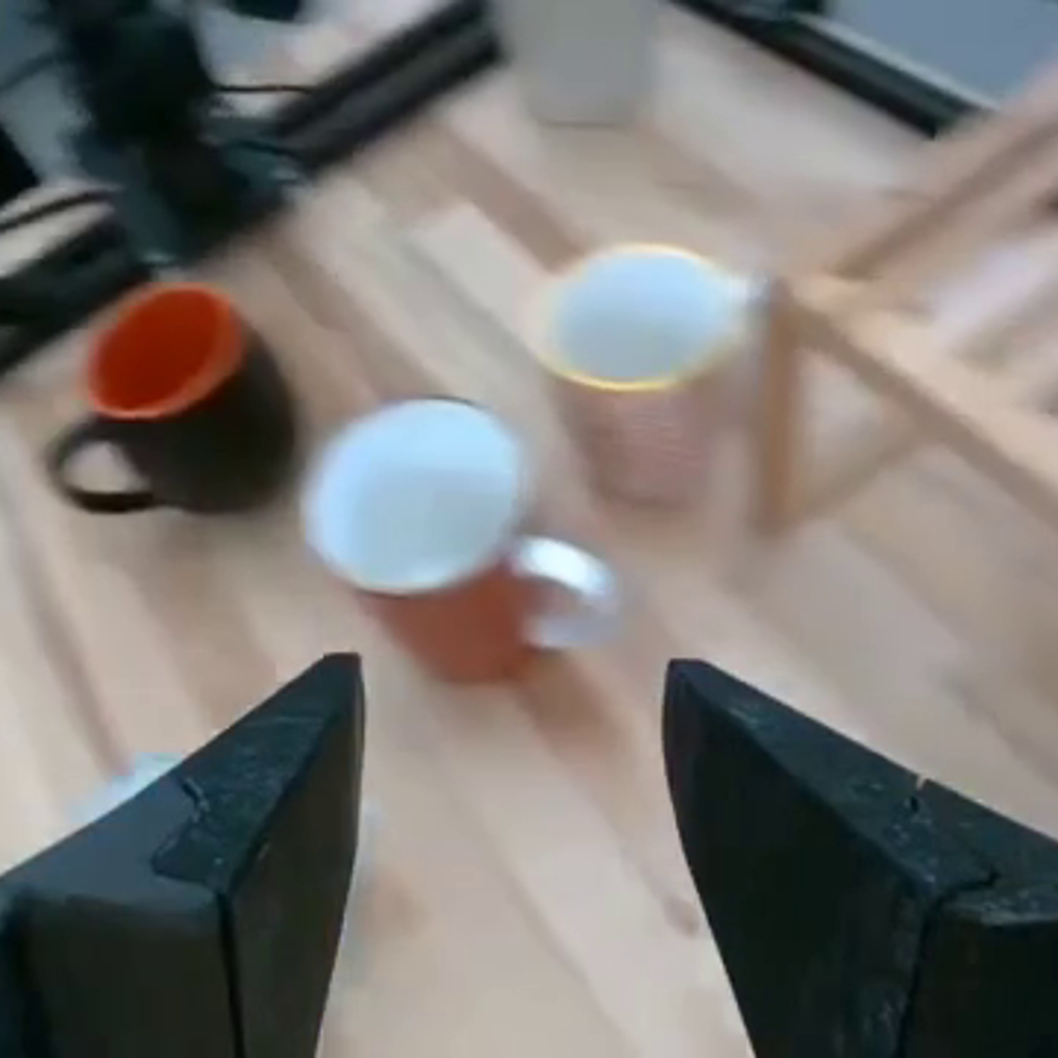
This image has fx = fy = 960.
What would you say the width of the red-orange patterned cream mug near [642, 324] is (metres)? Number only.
0.091
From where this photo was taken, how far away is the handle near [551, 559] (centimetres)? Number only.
37.5
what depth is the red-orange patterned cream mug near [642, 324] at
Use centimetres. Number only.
43.4
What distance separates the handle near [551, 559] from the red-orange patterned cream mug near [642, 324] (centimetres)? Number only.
13.1
